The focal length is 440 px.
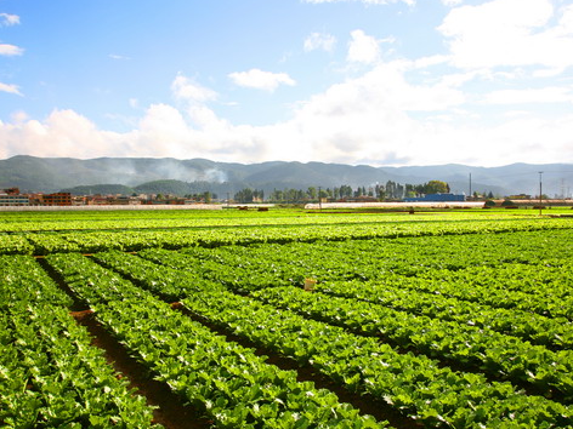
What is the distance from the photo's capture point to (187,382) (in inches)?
275

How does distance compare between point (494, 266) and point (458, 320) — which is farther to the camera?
point (494, 266)

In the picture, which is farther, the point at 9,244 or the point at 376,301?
the point at 9,244

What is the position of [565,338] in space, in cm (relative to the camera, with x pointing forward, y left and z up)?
(918, -569, -255)

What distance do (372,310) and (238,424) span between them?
6032mm

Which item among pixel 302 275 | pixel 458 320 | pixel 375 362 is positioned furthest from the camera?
pixel 302 275

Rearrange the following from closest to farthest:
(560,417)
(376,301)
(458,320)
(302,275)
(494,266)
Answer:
(560,417)
(458,320)
(376,301)
(302,275)
(494,266)

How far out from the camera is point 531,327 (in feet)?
32.0

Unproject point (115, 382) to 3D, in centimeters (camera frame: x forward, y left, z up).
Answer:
(680, 271, -267)

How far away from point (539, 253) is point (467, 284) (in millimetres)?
10229

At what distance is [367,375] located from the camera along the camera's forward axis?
723cm

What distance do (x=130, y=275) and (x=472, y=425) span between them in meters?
14.6

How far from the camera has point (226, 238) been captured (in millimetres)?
30361

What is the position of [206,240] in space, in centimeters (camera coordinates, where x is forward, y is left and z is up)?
(2912, 537, -177)

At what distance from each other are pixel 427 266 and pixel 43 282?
15165 mm

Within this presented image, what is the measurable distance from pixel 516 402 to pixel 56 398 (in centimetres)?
656

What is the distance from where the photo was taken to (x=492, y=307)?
12310 mm

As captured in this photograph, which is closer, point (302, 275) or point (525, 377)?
point (525, 377)

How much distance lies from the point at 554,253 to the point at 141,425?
916 inches

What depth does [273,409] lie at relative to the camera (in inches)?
234

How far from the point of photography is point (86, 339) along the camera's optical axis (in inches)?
354

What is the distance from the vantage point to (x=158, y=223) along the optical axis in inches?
1892

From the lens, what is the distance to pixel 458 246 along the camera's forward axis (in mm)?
25573
